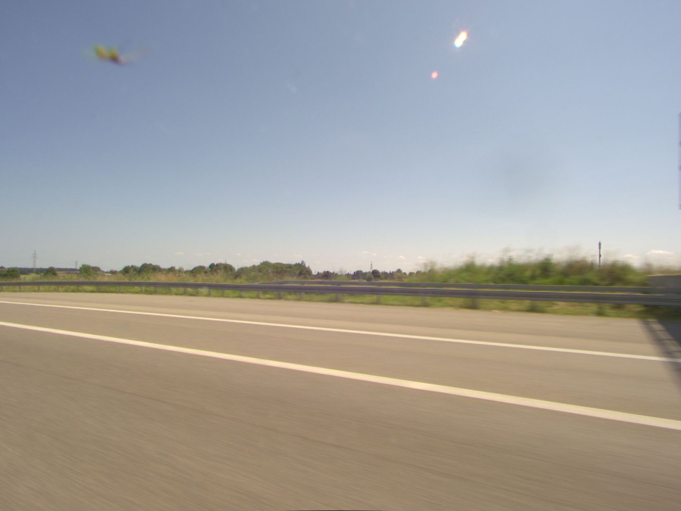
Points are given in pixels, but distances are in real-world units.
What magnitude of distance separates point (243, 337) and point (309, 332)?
159cm

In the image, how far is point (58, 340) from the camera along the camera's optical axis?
871 centimetres

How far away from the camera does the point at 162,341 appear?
334 inches

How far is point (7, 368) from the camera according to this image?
244 inches

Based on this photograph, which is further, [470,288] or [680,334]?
[470,288]

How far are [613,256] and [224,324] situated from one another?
14.9 metres

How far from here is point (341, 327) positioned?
1078 cm

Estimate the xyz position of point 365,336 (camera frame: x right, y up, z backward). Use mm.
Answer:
(563, -1734, -9315)

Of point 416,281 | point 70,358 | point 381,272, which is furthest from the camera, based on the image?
point 381,272

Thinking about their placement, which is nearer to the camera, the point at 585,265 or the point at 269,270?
the point at 585,265

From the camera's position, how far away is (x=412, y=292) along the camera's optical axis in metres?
16.7

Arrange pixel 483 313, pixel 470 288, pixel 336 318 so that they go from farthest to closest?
1. pixel 470 288
2. pixel 483 313
3. pixel 336 318

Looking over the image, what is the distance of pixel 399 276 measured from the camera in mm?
22206

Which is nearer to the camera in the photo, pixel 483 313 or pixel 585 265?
pixel 483 313

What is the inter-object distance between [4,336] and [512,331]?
465 inches

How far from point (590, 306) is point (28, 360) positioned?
16.7m

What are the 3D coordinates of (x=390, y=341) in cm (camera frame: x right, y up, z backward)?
(105, -173, -876)

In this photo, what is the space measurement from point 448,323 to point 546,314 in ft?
14.6

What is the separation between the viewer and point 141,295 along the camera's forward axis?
76.6 feet

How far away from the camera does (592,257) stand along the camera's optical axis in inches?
676

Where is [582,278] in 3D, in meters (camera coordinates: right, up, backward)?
(9.46, -0.87, -16.49)

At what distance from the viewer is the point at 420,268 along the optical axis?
868 inches

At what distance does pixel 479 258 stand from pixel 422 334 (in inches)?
446
